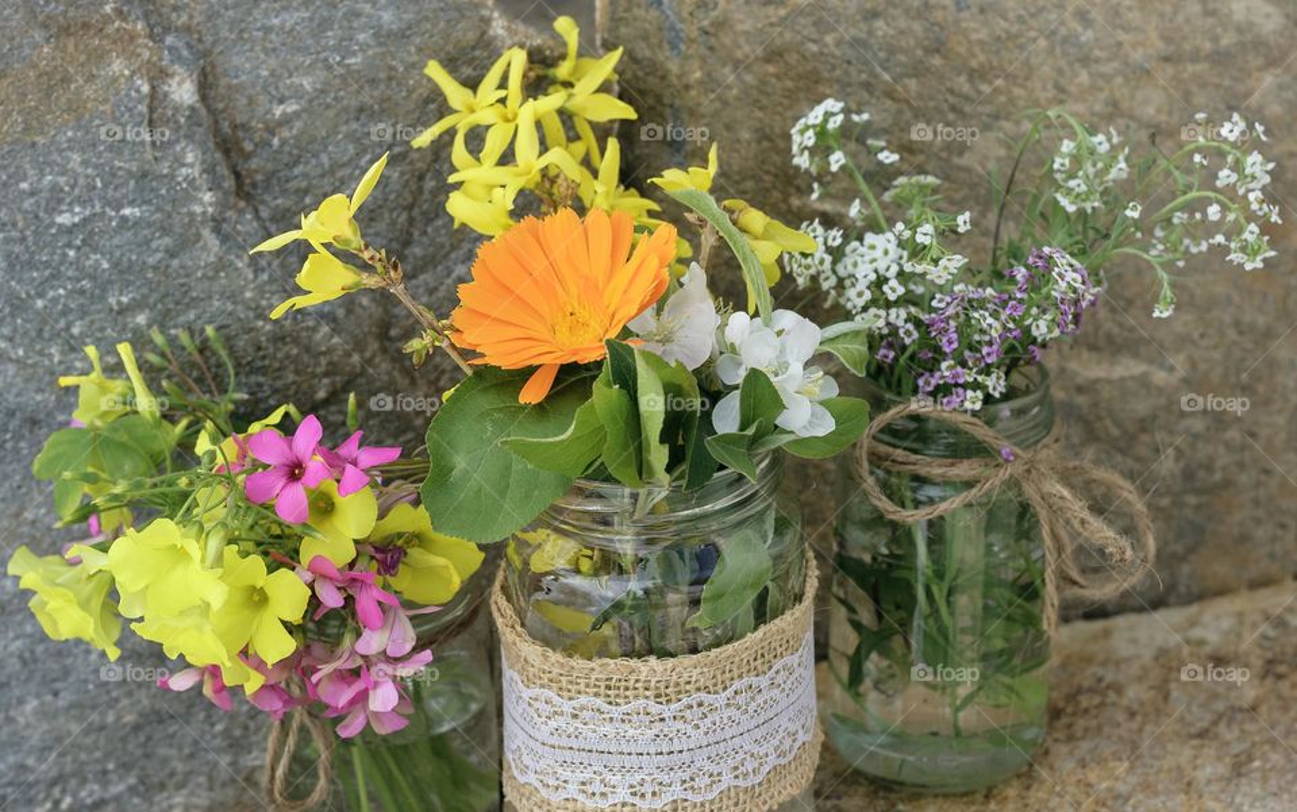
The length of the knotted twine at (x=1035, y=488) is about 0.098 m.
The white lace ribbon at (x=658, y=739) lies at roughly 0.596 m from the camera.
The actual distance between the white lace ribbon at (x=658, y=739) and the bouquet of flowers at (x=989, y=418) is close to 0.150 m.
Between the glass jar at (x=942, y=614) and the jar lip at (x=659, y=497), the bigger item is the glass jar.
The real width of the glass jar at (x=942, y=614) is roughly 0.070 m.
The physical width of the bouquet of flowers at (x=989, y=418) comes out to 0.132 m.
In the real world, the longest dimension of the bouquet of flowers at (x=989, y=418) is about 0.220 m.
